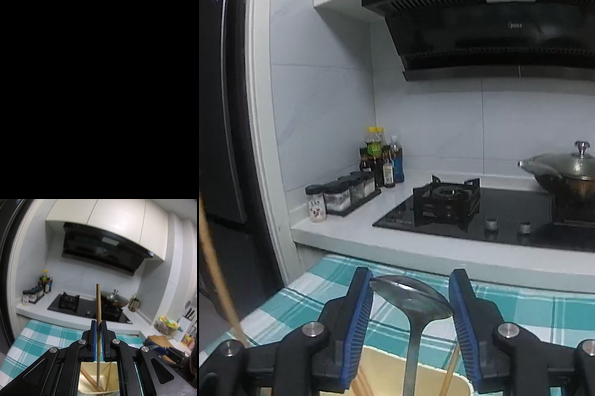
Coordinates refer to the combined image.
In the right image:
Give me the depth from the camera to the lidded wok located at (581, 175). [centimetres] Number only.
59.6

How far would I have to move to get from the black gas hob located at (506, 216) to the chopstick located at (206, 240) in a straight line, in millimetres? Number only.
770

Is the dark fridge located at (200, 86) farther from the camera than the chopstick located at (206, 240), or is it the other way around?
dark fridge

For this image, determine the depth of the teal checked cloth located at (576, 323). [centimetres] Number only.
42.5

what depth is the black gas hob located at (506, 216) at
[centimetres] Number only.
79.5

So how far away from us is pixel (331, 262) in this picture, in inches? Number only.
29.2

